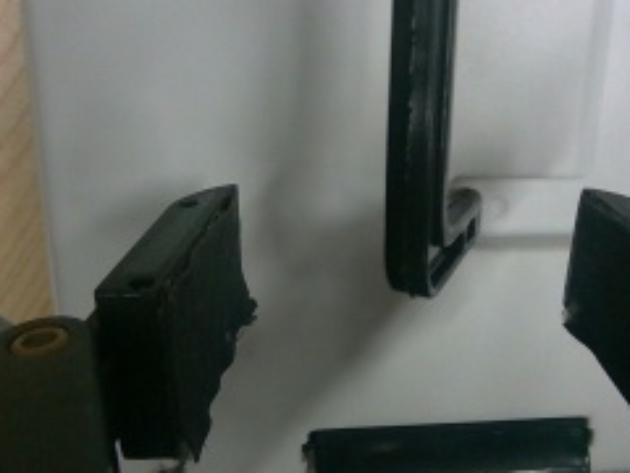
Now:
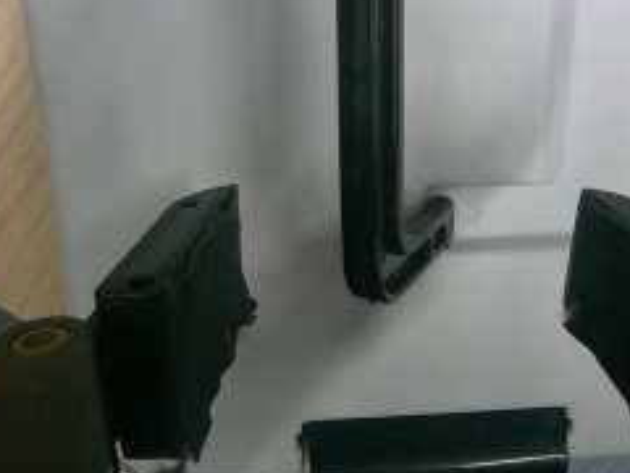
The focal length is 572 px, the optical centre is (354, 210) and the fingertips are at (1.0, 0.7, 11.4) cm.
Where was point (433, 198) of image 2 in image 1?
[461, 190]
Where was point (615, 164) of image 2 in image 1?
out of view
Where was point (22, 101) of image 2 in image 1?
[8, 73]
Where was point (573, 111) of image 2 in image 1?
[608, 102]
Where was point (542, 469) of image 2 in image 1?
out of view
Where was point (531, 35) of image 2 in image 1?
[572, 18]
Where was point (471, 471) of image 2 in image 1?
out of view
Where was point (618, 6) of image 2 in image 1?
out of view
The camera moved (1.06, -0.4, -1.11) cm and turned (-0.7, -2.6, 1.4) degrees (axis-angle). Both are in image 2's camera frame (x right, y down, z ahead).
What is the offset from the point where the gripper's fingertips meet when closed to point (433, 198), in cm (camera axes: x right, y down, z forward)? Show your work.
Same point in image 1: (461, 190)
Lens distortion: small
With the camera's turn undone = (461, 190) rotated by (0.7, 2.6, -1.4) degrees = (488, 180)
Shift in x = 488 - 433 = 55 px
Pixels from centre = 488 - 354 = 134 px
Depth = (focal length * move right - pixels from centre * move ahead) / shift = (572 * 1.06 - 134 * (-1.11)) / 55 = (606.32 - (-148.74)) / 55 = 755.06 / 55 = 13.7 cm
Right of the camera = (x - centre x) * depth / focal length = (433 - 354) * 13.7 / 572 = 1.9 cm
Down from the camera = (y - centre y) * depth / focal length = (198 - 210) * 13.7 / 572 = -0.3 cm
Offset = (right, down, depth) - fingertips = (1.9, -0.3, 13.7) - (1.0, 0.7, 11.4) = (0.9, -1.0, 2.3) cm
Is that point where the fingertips would close? no
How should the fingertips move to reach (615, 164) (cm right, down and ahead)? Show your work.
Same point in image 1: out of view, so can't triangulate
Depth: about 14.4 cm
Right of the camera = (x - centre x) * depth / focal length = (615 - 354) * 14.4 / 572 = 6.6 cm
Down from the camera = (y - centre y) * depth / focal length = (164 - 210) * 14.4 / 572 = -1.2 cm
Offset = (right, down, depth) - fingertips = (6.6, -1.2, 14.4) - (1.0, 0.7, 11.4) = (5.6, -1.9, 3.0) cm
Is that point where the fingertips would close? no
